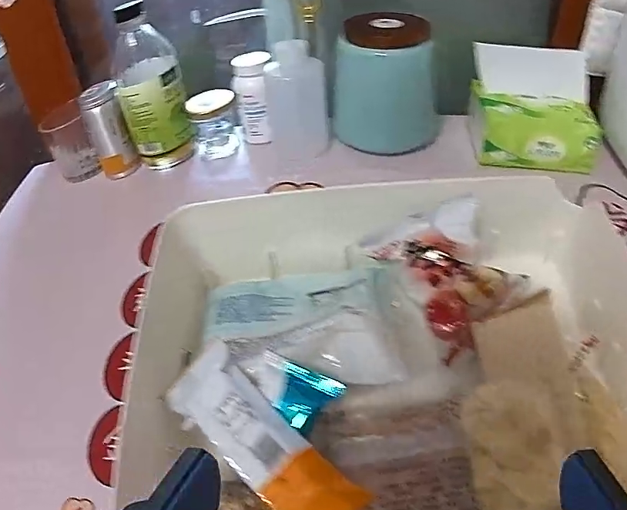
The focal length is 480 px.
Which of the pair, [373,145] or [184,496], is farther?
[373,145]

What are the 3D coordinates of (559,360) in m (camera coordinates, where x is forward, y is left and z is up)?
(0.253, -0.148, -0.061)

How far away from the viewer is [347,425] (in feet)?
0.83

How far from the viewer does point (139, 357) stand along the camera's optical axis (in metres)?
0.26

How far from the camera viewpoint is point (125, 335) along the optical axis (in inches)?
14.70

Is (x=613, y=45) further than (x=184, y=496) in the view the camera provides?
Yes

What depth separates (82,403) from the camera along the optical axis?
333mm

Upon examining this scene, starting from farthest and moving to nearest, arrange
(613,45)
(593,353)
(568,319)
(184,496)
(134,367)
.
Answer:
(613,45)
(568,319)
(593,353)
(134,367)
(184,496)

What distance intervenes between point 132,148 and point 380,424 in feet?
1.43

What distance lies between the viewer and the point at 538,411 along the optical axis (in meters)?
0.23

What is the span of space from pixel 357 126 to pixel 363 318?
0.866ft

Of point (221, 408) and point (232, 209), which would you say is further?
point (232, 209)

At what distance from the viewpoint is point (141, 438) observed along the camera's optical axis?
0.762 ft

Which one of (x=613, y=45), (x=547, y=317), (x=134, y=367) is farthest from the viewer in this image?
(x=613, y=45)

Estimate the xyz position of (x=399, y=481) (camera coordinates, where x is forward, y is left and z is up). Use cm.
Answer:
(22.4, -4.3, -11.8)

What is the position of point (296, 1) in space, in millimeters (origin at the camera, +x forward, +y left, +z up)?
(489, 28, 291)

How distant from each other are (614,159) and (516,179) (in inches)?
10.26

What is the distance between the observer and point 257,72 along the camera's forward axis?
1.567 ft

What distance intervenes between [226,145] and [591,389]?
44.0cm

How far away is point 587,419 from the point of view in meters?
0.24

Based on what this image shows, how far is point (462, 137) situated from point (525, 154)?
8.8 cm

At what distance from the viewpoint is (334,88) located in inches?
19.50

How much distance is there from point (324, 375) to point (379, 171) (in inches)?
10.63
